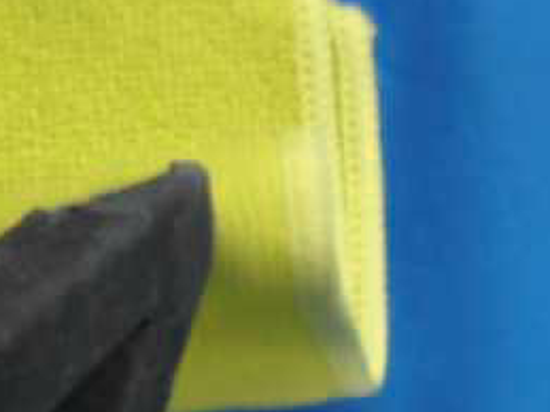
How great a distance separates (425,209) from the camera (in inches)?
7.85

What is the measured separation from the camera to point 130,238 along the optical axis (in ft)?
0.443

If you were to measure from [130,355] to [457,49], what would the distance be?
0.287 ft

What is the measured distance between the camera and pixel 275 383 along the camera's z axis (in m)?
0.181

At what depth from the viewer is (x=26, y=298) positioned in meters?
0.113

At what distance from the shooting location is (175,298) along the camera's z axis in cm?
15.4

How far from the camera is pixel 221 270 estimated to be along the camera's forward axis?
0.543 ft

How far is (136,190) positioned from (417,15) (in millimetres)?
77

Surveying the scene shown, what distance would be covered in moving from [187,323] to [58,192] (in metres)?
0.024

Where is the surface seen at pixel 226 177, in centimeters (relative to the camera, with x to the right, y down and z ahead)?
(-0.6, -0.4, 16.6)

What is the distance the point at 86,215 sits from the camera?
5.44 inches

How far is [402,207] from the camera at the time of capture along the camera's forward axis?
200mm

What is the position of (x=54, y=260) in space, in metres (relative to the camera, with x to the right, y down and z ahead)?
(-0.020, 0.005, 0.124)

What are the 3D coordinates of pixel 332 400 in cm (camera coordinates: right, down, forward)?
(0.8, 2.7, 18.8)

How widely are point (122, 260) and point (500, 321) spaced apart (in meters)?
0.078

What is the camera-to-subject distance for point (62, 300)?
4.63 inches

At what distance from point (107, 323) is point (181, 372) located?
0.048m
